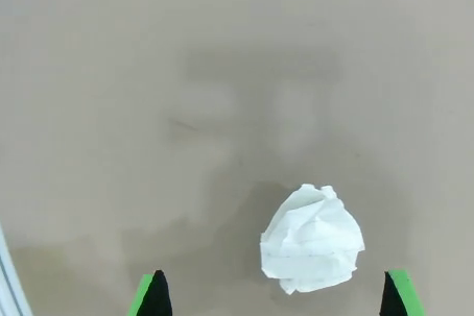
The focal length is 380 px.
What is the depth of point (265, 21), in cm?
18.0
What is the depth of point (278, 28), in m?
0.181
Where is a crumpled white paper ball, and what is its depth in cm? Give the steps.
Pixel: (310, 238)
Endpoints: (266, 275), (350, 214)
Apparent size = √((350 - 266)² + (275 - 214)²) = 104 px
True size ≈ 4.6 cm
Depth = focal length · true size / apparent size = 380 · 4.6 / 104 = 16.8 cm
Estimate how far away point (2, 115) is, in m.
0.177
